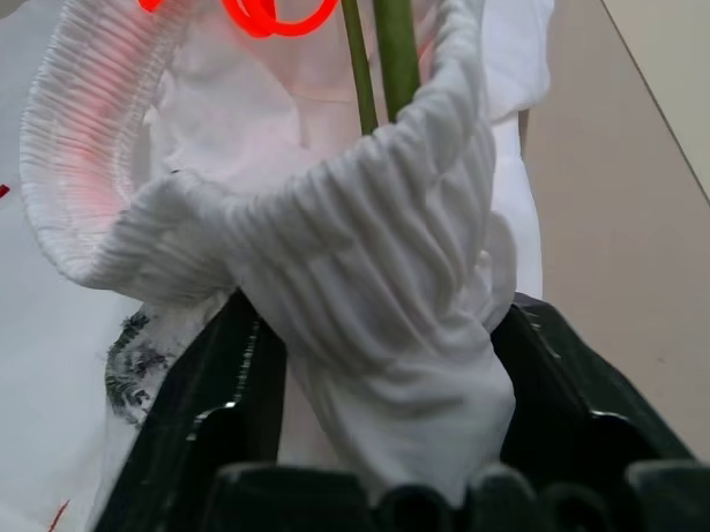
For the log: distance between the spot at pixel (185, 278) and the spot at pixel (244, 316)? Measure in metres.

~0.019 m

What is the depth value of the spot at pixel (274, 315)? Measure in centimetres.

The spot at pixel (274, 315) sits about 6.5 cm away.

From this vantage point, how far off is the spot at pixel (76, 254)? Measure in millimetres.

It's about 89 mm away.

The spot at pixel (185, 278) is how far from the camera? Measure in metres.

Maybe 0.080 m.

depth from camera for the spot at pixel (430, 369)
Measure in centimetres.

The depth is 6.4 cm.

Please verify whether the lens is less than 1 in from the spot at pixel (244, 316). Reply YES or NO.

NO

